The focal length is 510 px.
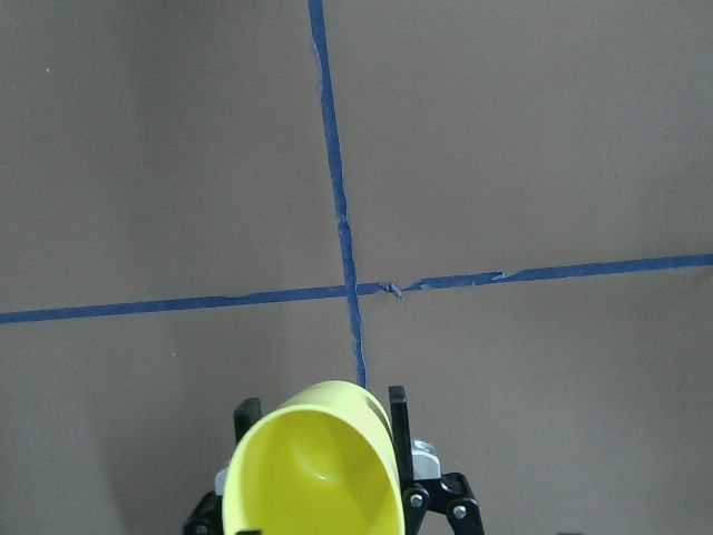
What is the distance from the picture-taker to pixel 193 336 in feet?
1.484

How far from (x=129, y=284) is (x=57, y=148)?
0.124 meters

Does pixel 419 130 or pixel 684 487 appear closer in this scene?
pixel 419 130

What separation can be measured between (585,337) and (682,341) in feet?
0.260

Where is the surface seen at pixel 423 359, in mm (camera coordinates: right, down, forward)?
(57, 81, 445)

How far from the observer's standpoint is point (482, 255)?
418 millimetres

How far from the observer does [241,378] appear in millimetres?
460

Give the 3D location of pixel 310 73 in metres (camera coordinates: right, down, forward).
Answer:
(-0.036, -0.146, 0.390)

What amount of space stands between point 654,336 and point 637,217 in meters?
0.102

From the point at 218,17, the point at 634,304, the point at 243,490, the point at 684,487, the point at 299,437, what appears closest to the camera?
the point at 243,490

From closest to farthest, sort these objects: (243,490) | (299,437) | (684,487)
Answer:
(243,490), (299,437), (684,487)

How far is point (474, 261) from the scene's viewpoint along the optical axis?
1.377 ft

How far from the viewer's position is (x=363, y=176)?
408mm

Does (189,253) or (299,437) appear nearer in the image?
(299,437)

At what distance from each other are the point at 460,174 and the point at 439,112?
0.165 ft

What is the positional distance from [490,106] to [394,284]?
15.8cm

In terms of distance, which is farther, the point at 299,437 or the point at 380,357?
the point at 380,357

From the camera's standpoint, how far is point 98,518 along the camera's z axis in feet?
1.676

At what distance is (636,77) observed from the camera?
0.376 metres

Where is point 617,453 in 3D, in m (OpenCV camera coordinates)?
(0.231, 0.166, 0.457)

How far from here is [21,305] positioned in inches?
17.94

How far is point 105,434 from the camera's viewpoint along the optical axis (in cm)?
48.5

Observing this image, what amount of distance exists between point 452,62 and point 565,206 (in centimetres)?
14.1
